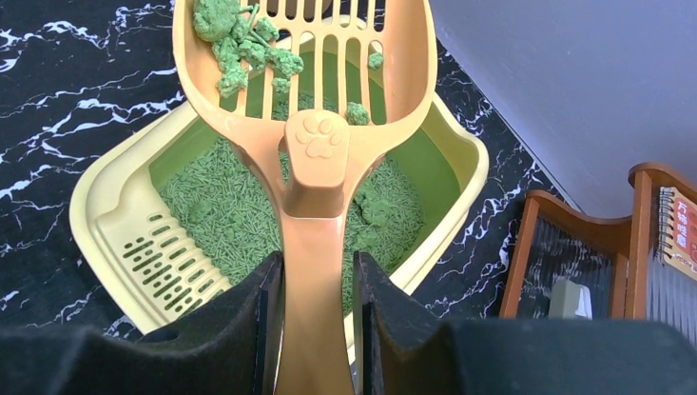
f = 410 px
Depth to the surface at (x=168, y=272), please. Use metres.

Estimated at 0.328 metres.

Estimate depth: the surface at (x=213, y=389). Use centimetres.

Estimated at 5.7 centimetres.

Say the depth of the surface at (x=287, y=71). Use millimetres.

178 millimetres from the camera.

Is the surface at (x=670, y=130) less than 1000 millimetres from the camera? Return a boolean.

true

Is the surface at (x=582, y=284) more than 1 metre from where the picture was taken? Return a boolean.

false

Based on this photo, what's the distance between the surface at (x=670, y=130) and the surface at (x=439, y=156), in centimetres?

They're about 31.9 centimetres apart.

